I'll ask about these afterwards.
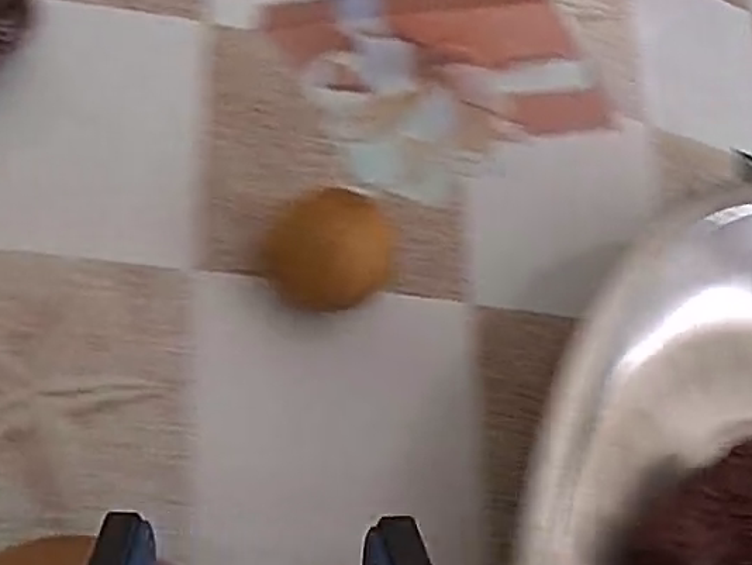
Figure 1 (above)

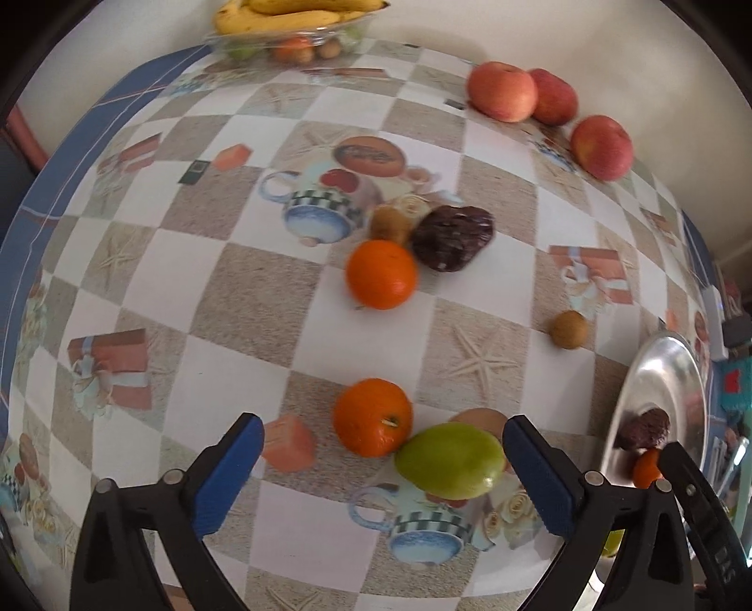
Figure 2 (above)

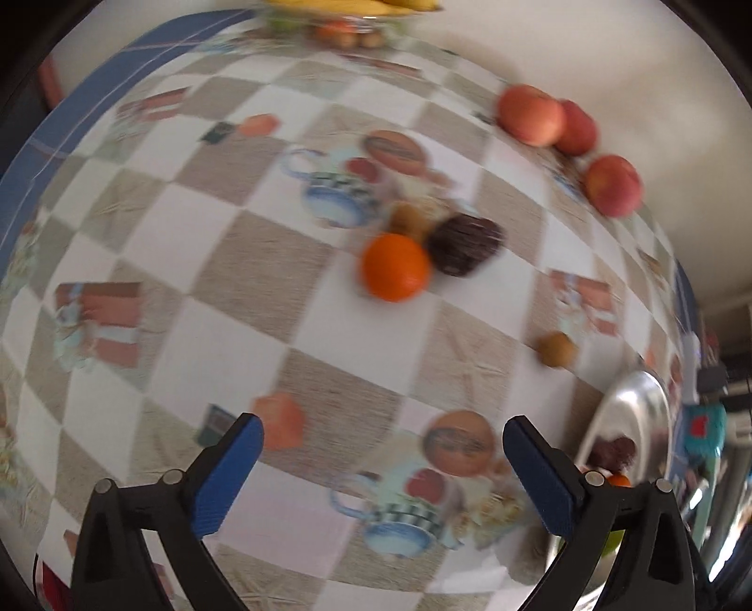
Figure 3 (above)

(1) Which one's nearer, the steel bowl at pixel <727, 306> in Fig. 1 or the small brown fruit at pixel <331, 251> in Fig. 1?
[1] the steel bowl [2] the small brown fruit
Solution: [2] the small brown fruit
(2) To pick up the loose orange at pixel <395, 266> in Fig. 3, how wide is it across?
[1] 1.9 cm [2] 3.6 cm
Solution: [2] 3.6 cm
